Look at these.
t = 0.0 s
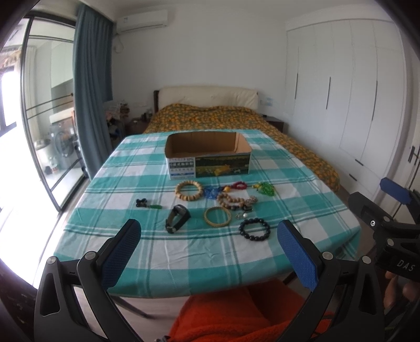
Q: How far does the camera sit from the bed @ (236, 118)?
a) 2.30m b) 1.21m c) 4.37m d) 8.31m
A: a)
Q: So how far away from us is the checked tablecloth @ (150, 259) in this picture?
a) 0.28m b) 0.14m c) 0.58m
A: a)
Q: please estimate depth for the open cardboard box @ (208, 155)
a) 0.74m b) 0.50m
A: b)
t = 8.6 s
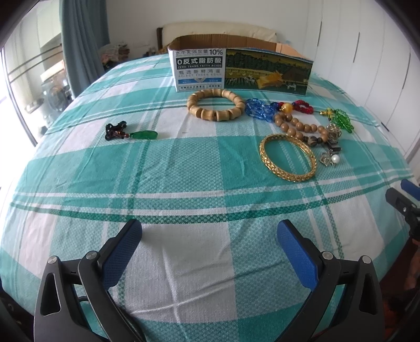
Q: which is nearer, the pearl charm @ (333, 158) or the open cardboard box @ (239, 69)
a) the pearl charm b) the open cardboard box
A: a)
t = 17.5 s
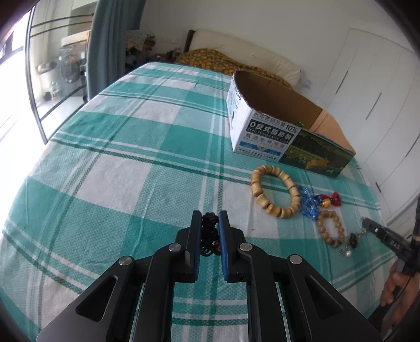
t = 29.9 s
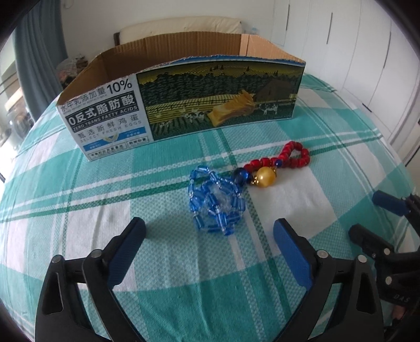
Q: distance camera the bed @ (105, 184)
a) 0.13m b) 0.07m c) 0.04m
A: a)
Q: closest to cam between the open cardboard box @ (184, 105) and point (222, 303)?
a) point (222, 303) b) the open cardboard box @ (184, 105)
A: a)
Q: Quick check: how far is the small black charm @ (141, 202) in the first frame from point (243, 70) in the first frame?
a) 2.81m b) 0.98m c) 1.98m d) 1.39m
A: a)
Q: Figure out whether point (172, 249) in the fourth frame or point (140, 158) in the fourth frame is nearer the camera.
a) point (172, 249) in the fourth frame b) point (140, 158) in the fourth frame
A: a)
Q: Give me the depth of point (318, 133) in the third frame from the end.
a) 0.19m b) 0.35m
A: a)
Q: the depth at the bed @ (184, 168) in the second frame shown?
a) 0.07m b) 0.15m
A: b)
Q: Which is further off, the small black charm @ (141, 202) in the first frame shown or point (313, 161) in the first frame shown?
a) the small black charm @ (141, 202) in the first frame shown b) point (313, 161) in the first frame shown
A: b)
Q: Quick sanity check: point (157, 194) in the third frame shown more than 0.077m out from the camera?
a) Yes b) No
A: a)
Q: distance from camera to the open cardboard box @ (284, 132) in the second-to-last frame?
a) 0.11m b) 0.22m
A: b)
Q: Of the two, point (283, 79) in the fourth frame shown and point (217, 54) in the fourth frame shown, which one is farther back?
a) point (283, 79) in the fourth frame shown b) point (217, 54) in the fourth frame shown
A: b)
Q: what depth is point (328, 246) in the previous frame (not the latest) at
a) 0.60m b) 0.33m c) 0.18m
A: c)
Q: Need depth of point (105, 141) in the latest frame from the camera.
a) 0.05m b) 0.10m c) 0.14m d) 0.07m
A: c)
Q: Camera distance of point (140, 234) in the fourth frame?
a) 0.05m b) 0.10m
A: b)
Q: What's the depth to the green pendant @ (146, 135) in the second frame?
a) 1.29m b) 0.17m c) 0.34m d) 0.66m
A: b)
